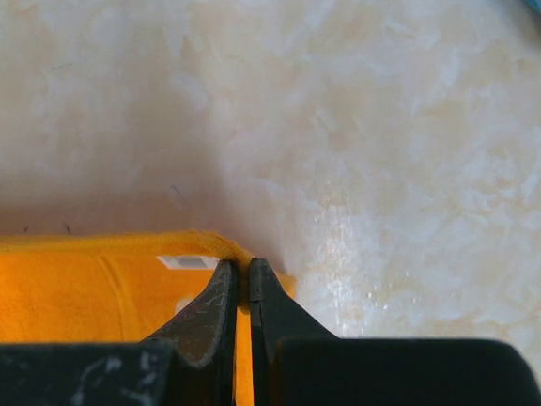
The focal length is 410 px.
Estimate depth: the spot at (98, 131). ~23.1 centimeters
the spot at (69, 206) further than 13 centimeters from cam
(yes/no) yes
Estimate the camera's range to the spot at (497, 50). ~24.0 centimeters
